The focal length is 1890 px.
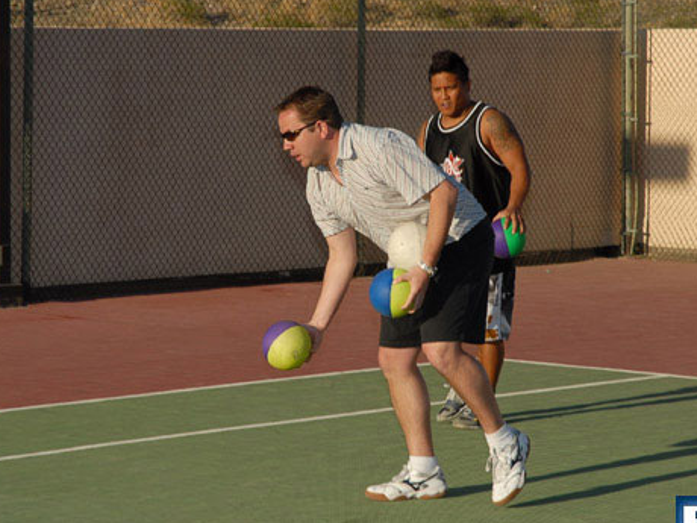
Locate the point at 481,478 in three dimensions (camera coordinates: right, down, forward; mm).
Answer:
(614, 1003, 8753)

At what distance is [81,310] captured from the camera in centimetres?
1588

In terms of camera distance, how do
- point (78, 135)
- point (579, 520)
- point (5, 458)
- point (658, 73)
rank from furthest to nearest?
point (658, 73) → point (78, 135) → point (5, 458) → point (579, 520)

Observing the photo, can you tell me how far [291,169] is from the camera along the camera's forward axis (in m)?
18.1

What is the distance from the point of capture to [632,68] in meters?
20.5

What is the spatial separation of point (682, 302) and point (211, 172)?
449 cm

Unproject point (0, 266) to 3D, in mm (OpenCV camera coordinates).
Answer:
(-2929, 38, 15903)

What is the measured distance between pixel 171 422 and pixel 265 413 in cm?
58

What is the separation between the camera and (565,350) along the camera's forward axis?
44.2 ft

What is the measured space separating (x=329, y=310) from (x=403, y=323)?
37 cm

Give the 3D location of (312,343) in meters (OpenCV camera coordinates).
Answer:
(-0.15, 0.35, 8.10)

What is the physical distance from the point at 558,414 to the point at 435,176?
3.23 m

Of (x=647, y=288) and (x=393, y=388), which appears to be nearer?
(x=393, y=388)

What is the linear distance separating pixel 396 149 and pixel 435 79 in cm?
227

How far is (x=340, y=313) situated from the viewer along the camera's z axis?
51.2 ft

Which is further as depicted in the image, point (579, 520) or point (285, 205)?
point (285, 205)

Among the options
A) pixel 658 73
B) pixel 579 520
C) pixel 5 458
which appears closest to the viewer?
pixel 579 520

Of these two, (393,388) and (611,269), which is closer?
(393,388)

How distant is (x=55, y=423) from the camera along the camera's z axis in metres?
10.3

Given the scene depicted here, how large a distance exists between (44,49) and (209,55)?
174 cm

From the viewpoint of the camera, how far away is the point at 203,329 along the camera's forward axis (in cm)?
1467

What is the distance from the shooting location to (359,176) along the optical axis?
792cm

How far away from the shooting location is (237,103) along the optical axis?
1767cm
